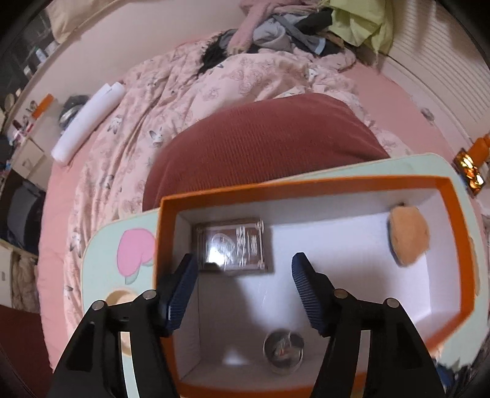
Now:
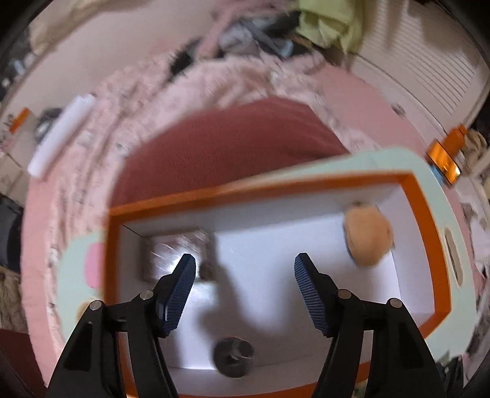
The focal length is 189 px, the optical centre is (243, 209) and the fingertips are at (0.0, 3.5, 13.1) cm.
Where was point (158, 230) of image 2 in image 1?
[211, 219]
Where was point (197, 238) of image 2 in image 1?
[254, 228]
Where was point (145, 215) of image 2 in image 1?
[197, 204]
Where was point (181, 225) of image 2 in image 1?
[235, 215]
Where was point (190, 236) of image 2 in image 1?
[246, 226]
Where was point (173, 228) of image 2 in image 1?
[227, 218]
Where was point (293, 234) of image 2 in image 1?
[342, 229]
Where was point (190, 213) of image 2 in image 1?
[245, 204]
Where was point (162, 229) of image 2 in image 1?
[215, 218]
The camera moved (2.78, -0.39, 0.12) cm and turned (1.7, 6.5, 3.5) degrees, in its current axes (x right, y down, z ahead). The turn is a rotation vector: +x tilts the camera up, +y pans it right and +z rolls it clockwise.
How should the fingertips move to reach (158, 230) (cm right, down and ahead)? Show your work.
In image 1: (211, 219)
Lens distortion: too large to triangulate
Depth ≈ 13.2 cm
Right of the camera ≈ -6.4 cm
Down from the camera ≈ 1.6 cm
Offset = (right, down, depth) − fingertips = (-6.4, 1.6, 13.2) − (0.0, 3.5, 13.1) = (-6.4, -1.9, 0.1) cm
If I closed now, would that point be between the fingertips? no
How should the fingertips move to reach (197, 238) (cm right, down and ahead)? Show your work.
In image 1: (254, 228)
Lens distortion: small
Corrected for the turn = (254, 228) rotated by (-1.7, -6.5, -3.5) degrees = (234, 234)
Disparity in x = 234 − 197 = 37 px
Pixels from centre = 234 − 243 = -9 px
Depth = (focal length × move right − pixels from centre × move ahead) / disparity = (189 × 2.78 − (-9) × 0.12) / 37 = (525.42 − (-1.08)) / 37 = 526.5 / 37 = 14.2 cm
Right of the camera ≈ -3.6 cm
Down from the camera ≈ 2.3 cm
Offset = (right, down, depth) − fingertips = (-3.6, 2.3, 14.2) − (0.0, 3.5, 13.1) = (-3.6, -1.2, 1.1) cm
If I closed now, would that point be between the fingertips? maybe
